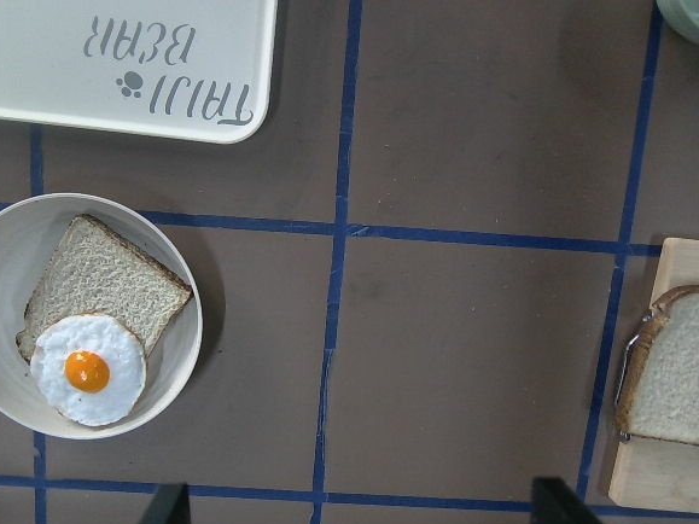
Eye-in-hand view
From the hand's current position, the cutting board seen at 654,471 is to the right.
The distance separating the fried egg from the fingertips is 34.0 centimeters.
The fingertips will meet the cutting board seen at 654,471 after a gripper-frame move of 28.3 centimeters right, 13.6 centimeters down and 31.5 centimeters forward.
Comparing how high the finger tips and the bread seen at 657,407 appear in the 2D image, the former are lower.
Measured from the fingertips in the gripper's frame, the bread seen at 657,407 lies 27.0 centimeters right, 7.3 centimeters down and 29.7 centimeters forward.
